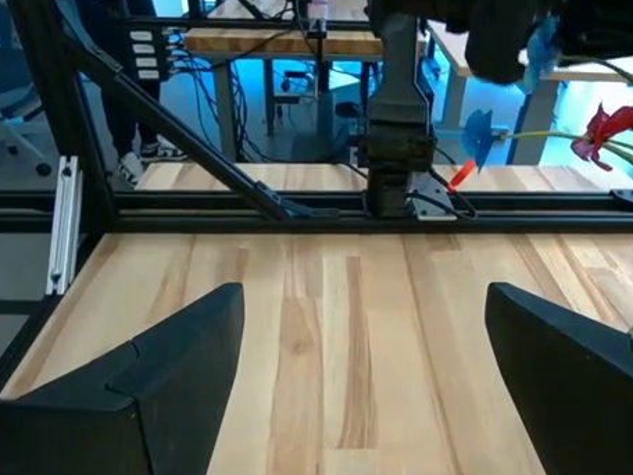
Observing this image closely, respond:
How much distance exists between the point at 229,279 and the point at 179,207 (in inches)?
6.09

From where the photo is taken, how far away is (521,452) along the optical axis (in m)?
0.342

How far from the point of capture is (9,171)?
2.550m

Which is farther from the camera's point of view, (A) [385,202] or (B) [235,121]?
(B) [235,121]

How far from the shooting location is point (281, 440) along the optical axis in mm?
353

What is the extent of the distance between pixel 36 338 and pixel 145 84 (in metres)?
1.401

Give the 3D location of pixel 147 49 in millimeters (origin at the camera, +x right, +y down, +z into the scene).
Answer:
(-580, -649, 1560)

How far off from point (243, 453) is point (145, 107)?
1.165ft

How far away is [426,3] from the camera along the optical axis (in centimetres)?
28.8

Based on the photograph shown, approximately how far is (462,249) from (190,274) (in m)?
0.324

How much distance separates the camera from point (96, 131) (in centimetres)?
50.9

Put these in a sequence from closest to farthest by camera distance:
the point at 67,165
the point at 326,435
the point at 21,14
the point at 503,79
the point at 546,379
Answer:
1. the point at 546,379
2. the point at 503,79
3. the point at 326,435
4. the point at 21,14
5. the point at 67,165

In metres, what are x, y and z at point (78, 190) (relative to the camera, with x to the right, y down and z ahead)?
(-0.269, -0.053, 0.518)

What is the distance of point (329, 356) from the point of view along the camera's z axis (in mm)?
419

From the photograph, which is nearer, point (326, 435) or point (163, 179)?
point (326, 435)

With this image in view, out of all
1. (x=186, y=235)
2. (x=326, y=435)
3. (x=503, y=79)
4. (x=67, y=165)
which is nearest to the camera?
(x=503, y=79)

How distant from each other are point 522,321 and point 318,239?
478 millimetres

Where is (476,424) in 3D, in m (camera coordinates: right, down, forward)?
(0.130, 0.152, 0.362)

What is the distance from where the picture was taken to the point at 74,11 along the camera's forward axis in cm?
45.3

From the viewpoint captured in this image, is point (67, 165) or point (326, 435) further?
point (67, 165)

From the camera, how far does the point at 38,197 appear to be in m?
0.605

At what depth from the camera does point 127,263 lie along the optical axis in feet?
1.734

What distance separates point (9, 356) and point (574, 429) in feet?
1.570
